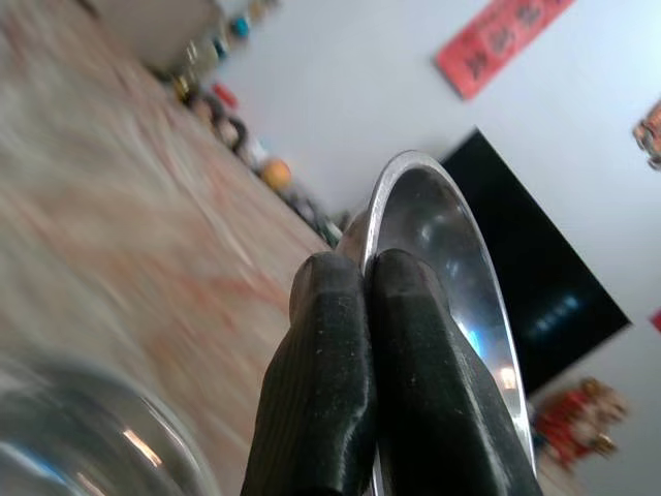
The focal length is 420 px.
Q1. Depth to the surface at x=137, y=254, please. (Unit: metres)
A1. 0.35 metres

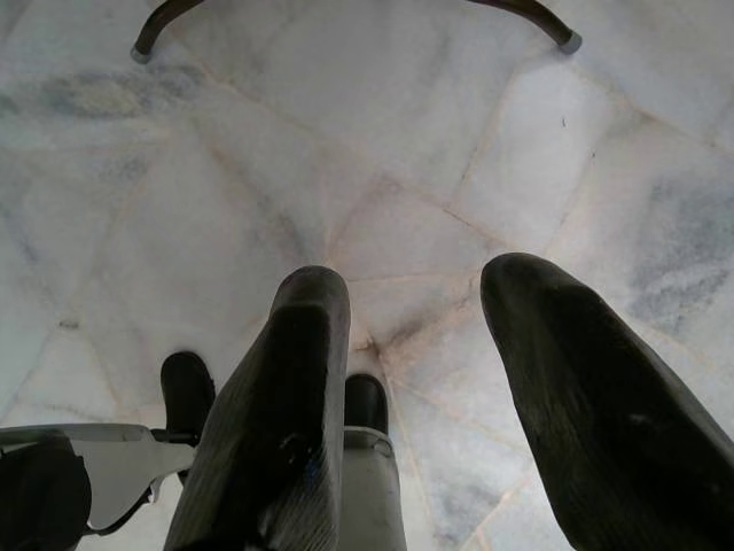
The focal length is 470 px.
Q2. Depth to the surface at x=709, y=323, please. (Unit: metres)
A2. 0.62 metres

